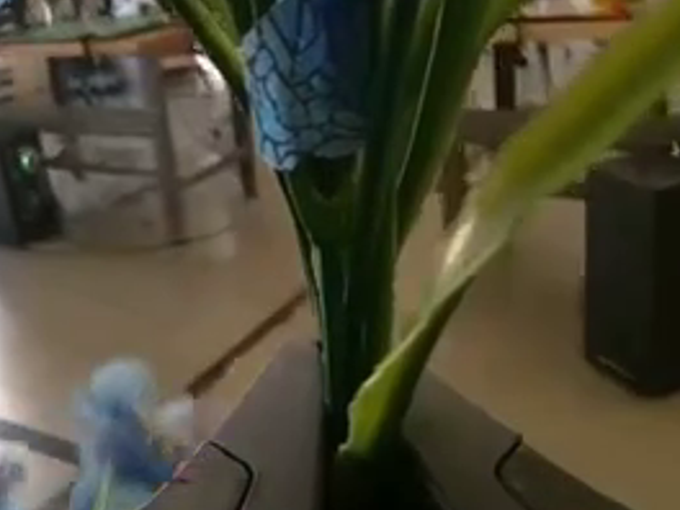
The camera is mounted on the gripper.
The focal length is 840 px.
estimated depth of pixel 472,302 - 272cm
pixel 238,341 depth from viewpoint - 259cm
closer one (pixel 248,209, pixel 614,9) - pixel 614,9
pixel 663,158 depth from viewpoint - 209cm
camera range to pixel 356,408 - 8cm
